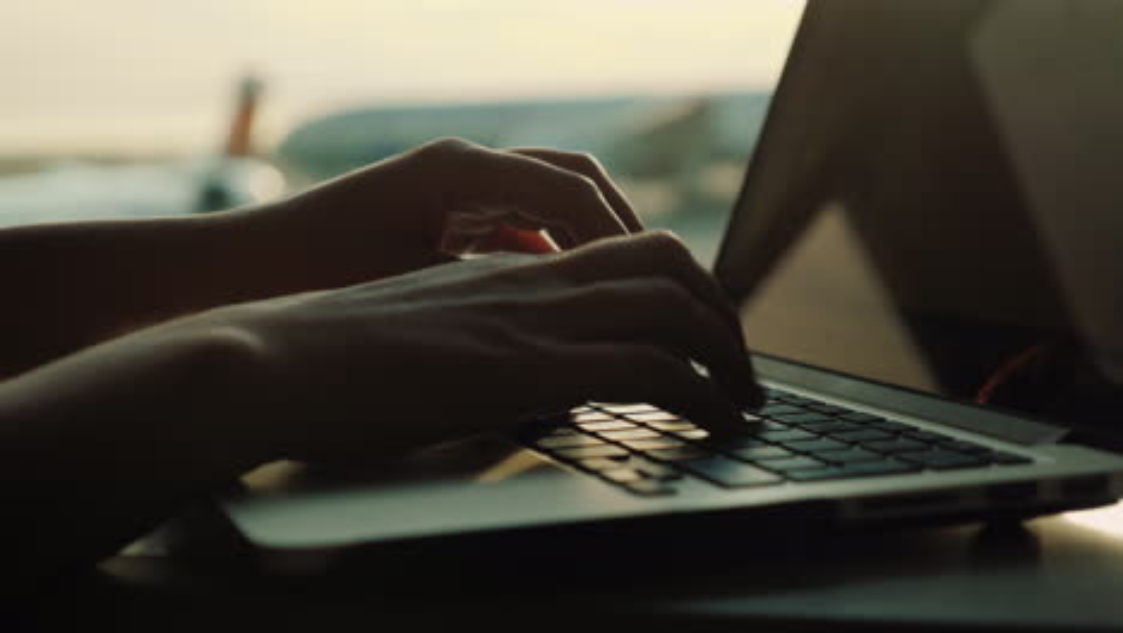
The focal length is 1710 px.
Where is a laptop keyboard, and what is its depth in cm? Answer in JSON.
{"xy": [754, 451], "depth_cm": 66.3}
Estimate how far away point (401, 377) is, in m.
0.644
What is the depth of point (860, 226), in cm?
94.4
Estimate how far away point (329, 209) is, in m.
0.886
